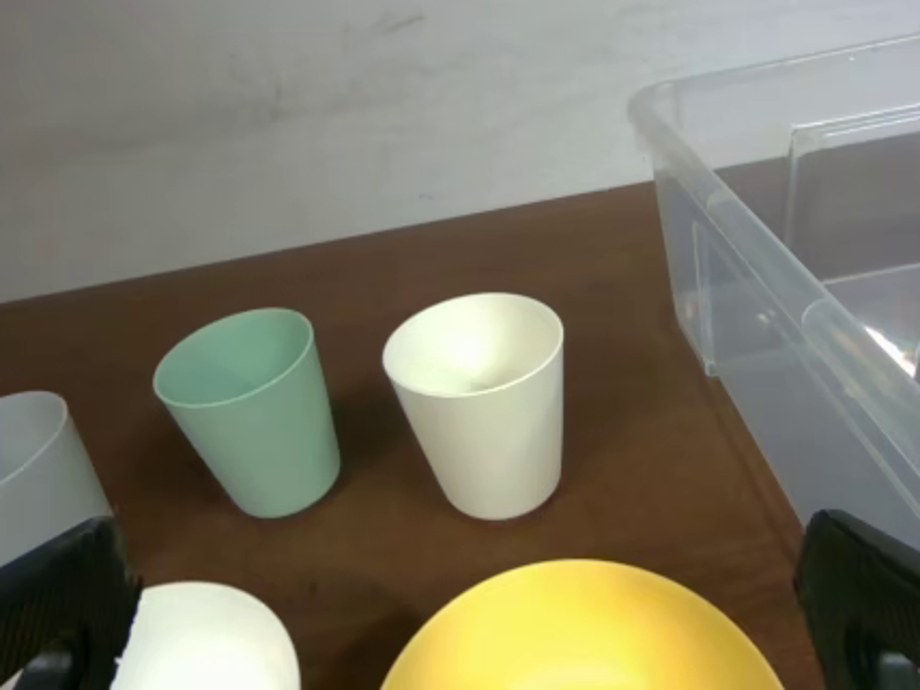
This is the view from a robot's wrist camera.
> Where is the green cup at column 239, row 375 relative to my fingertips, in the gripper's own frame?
Left by 4.8 in, down by 4.8 in, forward by 9.5 in.
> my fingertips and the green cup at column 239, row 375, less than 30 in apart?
Yes.
